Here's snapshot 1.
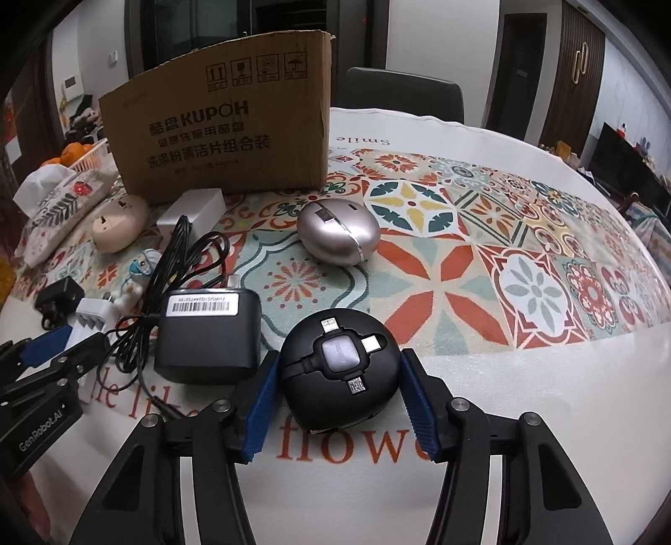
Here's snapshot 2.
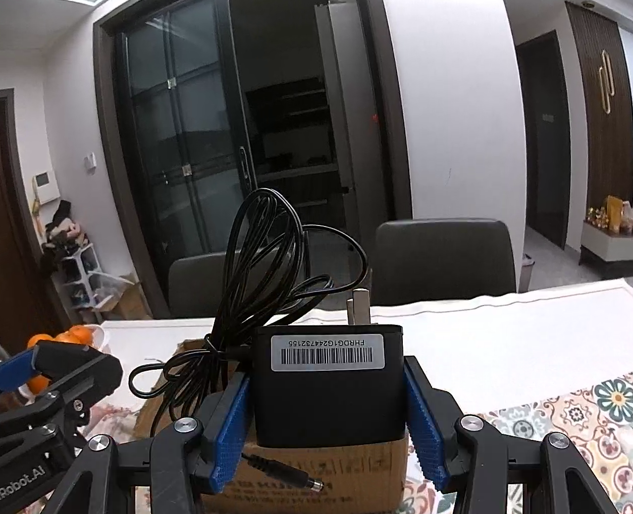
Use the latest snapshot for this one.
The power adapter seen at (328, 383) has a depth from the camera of 9.1 centimeters.
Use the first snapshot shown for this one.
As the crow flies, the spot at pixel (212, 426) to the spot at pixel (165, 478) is 2.4 centimeters.
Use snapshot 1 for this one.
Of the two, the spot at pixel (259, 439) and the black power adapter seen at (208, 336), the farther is the black power adapter seen at (208, 336).
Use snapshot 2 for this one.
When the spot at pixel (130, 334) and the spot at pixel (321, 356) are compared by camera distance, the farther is the spot at pixel (130, 334).
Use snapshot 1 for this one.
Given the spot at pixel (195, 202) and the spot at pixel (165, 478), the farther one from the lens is the spot at pixel (195, 202).
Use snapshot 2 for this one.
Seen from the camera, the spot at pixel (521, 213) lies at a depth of 125.5 centimeters.
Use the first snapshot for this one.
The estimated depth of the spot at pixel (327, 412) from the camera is 8.8 centimeters.
